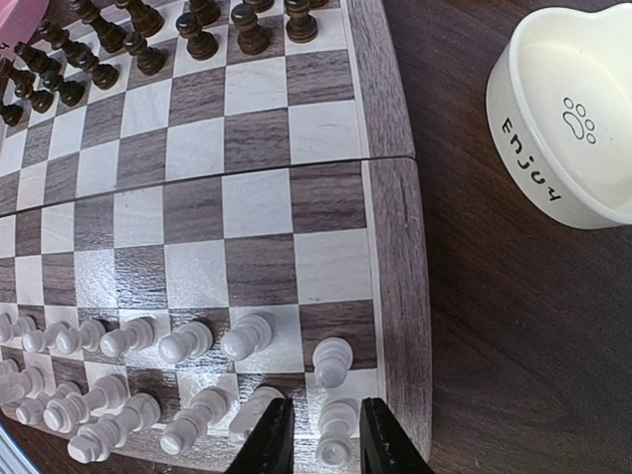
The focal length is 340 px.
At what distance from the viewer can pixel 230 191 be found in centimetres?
14.5

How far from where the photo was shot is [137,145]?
152mm

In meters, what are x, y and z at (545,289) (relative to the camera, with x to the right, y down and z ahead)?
(0.124, 0.028, 0.152)

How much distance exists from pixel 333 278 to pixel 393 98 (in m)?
0.085

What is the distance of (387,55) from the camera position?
14.5 centimetres

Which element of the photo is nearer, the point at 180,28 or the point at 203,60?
the point at 180,28

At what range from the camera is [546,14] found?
0.127 meters

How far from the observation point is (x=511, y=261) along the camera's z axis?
6.12 inches

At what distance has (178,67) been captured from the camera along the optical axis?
0.508 ft

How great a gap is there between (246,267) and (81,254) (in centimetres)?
9.6

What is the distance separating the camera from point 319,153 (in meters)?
0.143

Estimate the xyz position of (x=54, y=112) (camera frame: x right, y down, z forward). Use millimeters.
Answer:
(-170, -80, 163)

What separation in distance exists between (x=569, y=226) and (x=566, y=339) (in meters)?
0.064

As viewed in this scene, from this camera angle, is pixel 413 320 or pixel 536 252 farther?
pixel 536 252

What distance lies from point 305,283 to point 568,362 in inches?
6.22

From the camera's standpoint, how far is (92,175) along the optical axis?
15.4 cm

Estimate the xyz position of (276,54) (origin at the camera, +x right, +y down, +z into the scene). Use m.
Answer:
(-0.020, -0.090, 0.150)

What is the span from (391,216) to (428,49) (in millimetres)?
112

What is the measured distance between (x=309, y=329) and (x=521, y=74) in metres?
0.171

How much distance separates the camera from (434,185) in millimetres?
163

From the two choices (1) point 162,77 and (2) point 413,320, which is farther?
(1) point 162,77
